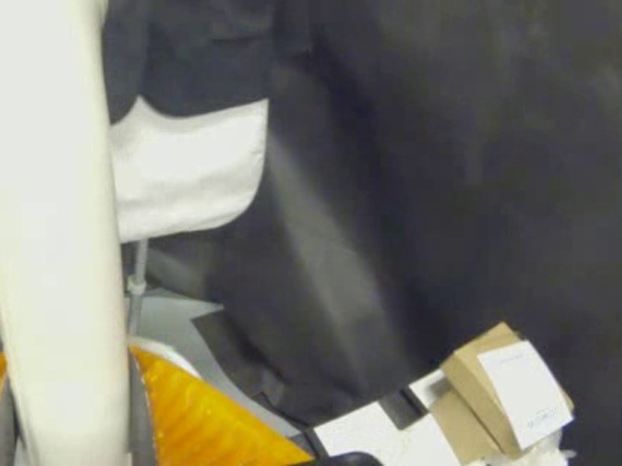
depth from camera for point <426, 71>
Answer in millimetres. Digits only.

461

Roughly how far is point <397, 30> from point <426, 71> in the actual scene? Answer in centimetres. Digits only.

5.4

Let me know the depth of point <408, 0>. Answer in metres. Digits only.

0.429

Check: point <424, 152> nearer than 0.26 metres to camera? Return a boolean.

False

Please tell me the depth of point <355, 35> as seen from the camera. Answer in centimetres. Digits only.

48.8

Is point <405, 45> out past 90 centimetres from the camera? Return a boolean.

False

